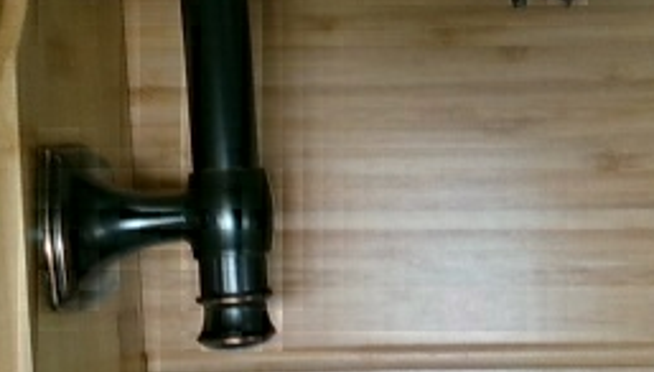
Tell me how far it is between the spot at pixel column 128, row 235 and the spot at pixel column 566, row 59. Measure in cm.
Estimated: 17.6 centimeters.
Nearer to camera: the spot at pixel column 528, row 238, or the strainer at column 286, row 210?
I'd need a view that shows the strainer, and this one doesn't.
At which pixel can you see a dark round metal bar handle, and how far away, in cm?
column 215, row 82, 25.5 centimeters
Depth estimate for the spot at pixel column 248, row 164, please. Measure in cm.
Maybe 25.5 centimeters.
